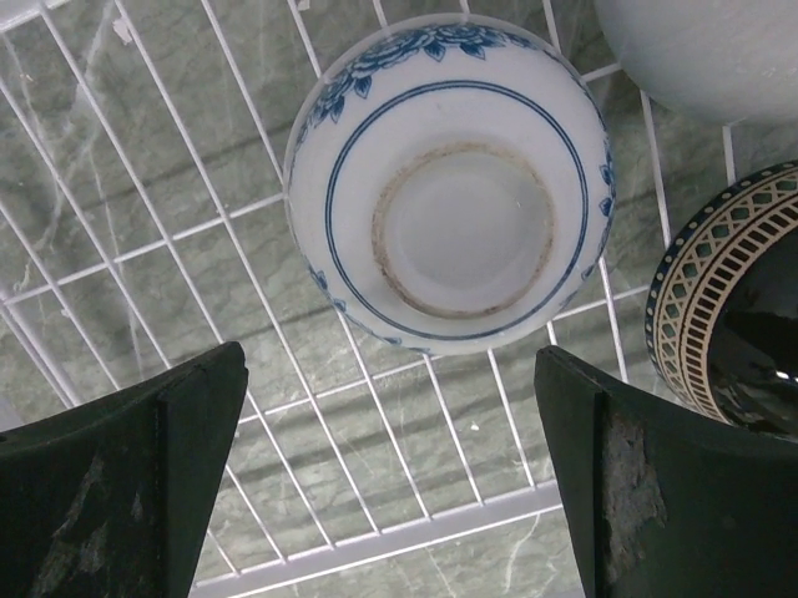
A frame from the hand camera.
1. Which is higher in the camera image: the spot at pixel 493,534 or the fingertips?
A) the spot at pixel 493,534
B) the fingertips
B
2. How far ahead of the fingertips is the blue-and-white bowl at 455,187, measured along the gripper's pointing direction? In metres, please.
0.029 metres
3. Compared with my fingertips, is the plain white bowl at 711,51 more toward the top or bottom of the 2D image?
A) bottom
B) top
B
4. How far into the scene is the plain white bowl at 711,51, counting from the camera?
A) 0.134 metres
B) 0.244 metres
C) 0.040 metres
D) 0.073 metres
A
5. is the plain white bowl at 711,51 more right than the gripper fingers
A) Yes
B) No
A
